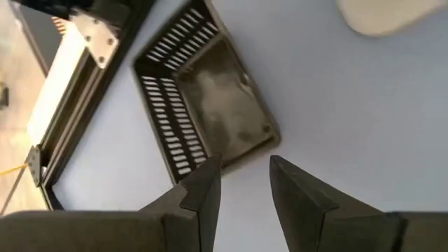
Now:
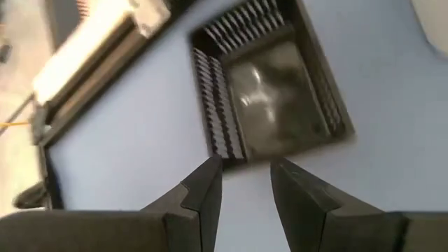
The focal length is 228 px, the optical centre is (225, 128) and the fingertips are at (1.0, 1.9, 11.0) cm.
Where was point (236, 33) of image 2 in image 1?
[177, 51]
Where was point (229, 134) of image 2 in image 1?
[190, 148]
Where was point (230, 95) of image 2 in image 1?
[187, 109]
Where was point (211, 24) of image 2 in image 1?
[150, 50]
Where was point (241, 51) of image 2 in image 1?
[188, 63]
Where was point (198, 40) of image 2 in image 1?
[143, 67]
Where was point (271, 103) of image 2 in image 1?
[222, 110]
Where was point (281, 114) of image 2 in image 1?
[234, 119]
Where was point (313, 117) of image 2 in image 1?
[259, 118]
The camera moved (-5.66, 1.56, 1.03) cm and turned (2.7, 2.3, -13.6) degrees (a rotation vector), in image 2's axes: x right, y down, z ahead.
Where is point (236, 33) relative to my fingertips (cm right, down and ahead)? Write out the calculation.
In image 1: (177, 51)
Lens distortion: small
Corrected for the turn = (177, 51) rotated by (-2.7, -2.3, 13.6) degrees = (186, 52)
Disparity in x = 186 - 236 = -50 px
Pixels from centre = 186 - 225 = -39 px
Depth = (focal length * move right - pixels from centre * move ahead) / disparity = (228 * (-5.66) - (-39) * 1.03) / (-50) = (-1290.48 - (-40.17)) / (-50) = -1250.31 / (-50) = 25.0 cm
Right of the camera = (x - centre x) * depth / focal length = (236 - 225) * 25.0 / 228 = 1.2 cm
Down from the camera = (y - centre y) * depth / focal length = (33 - 128) * 25.0 / 228 = -10.4 cm
From the fingertips = (right, down, depth) - fingertips = (1.2, -10.4, 25.0) - (1.0, 1.9, 11.0) = (0.2, -12.3, 14.0) cm
Would the fingertips close on that exact spot? no
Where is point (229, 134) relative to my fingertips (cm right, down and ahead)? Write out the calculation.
In image 1: (190, 148)
Lens distortion: small
Corrected for the turn = (190, 148) rotated by (-2.7, -2.3, 13.6) degrees = (175, 149)
Disparity in x = 175 - 229 = -54 px
Pixels from centre = 175 - 225 = -50 px
Depth = (focal length * move right - pixels from centre * move ahead) / disparity = (228 * (-5.66) - (-50) * 1.03) / (-54) = (-1290.48 - (-51.5)) / (-54) = -1238.98 / (-54) = 22.9 cm
Right of the camera = (x - centre x) * depth / focal length = (229 - 225) * 22.9 / 228 = 0.4 cm
Down from the camera = (y - centre y) * depth / focal length = (134 - 128) * 22.9 / 228 = 0.6 cm
From the fingertips = (right, down, depth) - fingertips = (0.4, 0.6, 22.9) - (1.0, 1.9, 11.0) = (-0.6, -1.3, 11.9) cm
Would the fingertips close on that exact spot? no
